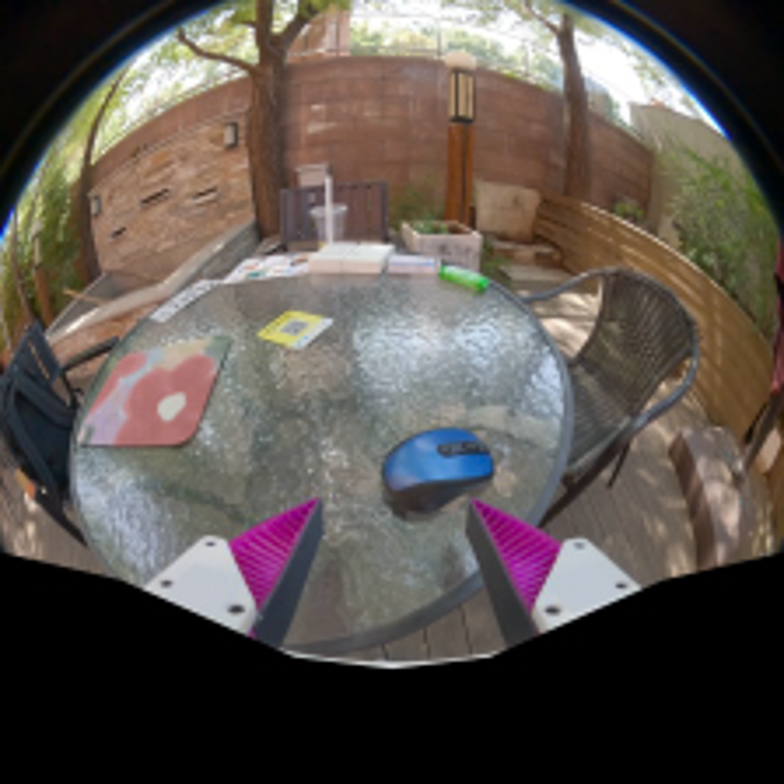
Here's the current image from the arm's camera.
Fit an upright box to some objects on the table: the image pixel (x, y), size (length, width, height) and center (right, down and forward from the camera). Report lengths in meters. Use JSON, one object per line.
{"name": "blue computer mouse", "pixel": [428, 470], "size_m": [0.086, 0.055, 0.030], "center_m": [0.036, 0.062, 0.238]}

